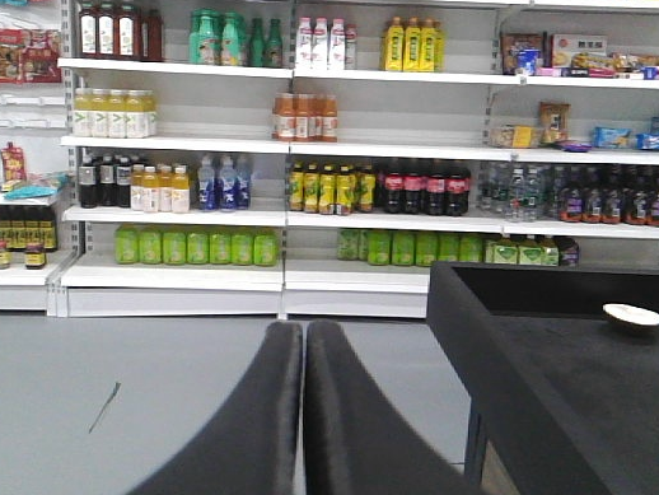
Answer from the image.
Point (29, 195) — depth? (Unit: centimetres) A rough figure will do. 236 centimetres
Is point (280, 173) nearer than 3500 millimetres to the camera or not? Yes
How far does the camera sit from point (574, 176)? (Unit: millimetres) 2684 millimetres
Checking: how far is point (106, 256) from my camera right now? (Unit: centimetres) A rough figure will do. 272 centimetres
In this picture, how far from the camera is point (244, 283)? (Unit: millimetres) 2501 millimetres
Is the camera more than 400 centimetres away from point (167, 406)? No
